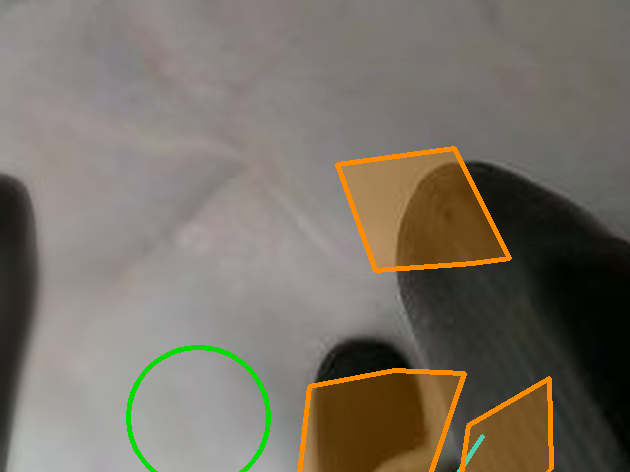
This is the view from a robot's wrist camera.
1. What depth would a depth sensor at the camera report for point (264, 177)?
I'd estimate 66.3 centimeters.
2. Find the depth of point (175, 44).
It's roughly 65.3 centimeters from the lens.
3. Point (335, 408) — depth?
65.9 centimeters, roughly.
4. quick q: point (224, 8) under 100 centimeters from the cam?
yes
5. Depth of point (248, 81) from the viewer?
About 65.9 centimeters from the camera.
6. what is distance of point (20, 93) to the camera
That's 64.1 centimeters.
